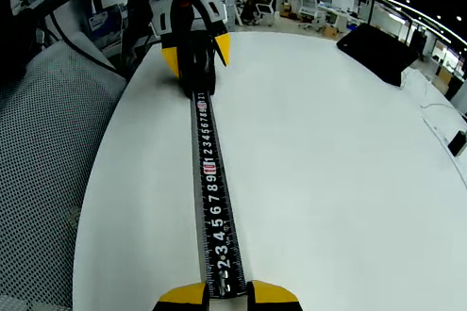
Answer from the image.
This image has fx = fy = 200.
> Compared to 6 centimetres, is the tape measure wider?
No
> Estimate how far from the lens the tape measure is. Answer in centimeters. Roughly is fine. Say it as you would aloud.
Eleven centimetres
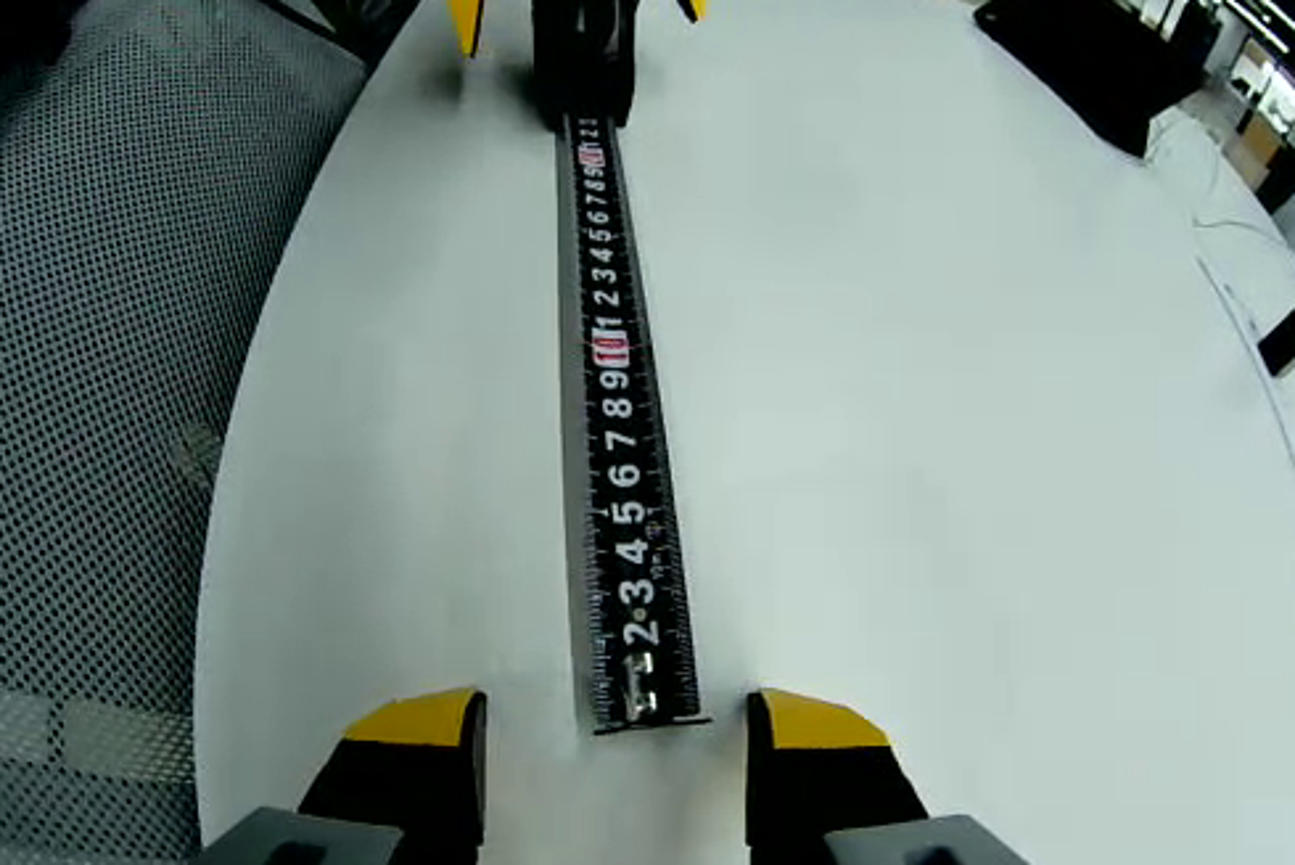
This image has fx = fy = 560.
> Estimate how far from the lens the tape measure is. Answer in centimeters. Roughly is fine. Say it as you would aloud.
Twelve centimetres
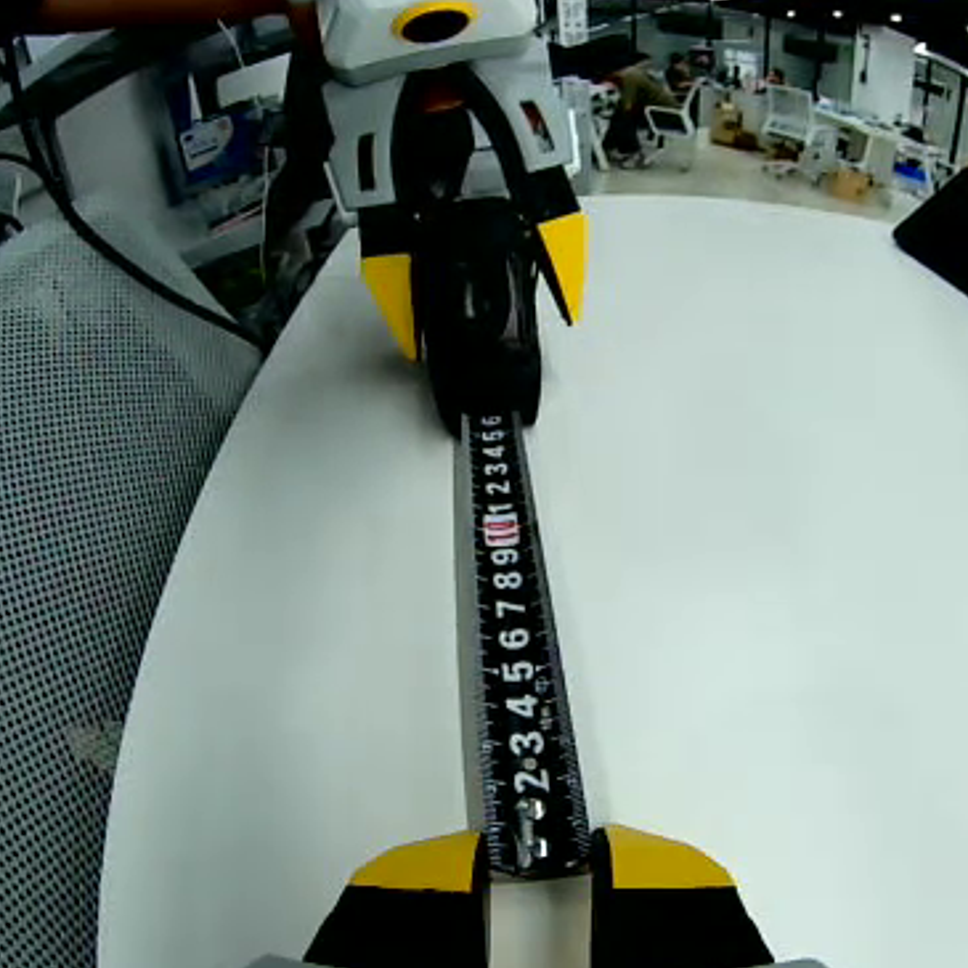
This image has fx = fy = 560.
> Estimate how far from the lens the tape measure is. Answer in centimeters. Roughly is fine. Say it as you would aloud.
Thirteen centimetres
